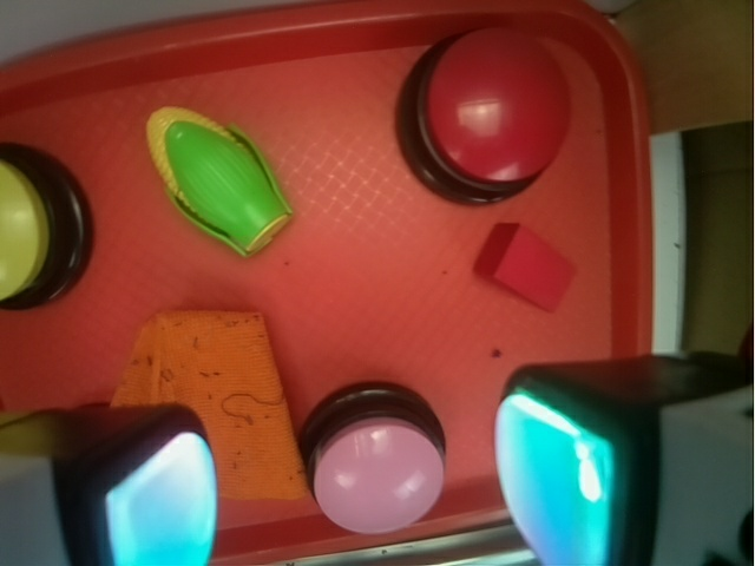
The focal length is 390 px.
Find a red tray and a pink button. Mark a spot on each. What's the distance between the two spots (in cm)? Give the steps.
Red tray: pixel (368, 291), depth ≈ 21.0 cm
Pink button: pixel (379, 472), depth ≈ 19.6 cm
Difference across the image ≈ 9.2 cm
Depth difference = 21.0 − 19.6 = 1.4 cm
Straight-line distance = √(difference across the image² + depth difference²) = √(9.2² + 1.4²) = 9.3 cm
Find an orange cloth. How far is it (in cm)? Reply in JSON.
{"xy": [208, 362], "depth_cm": 18.7}
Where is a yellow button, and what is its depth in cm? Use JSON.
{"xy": [25, 229], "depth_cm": 16.0}
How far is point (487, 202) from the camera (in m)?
0.203
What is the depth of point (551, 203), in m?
0.214
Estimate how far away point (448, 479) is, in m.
0.237
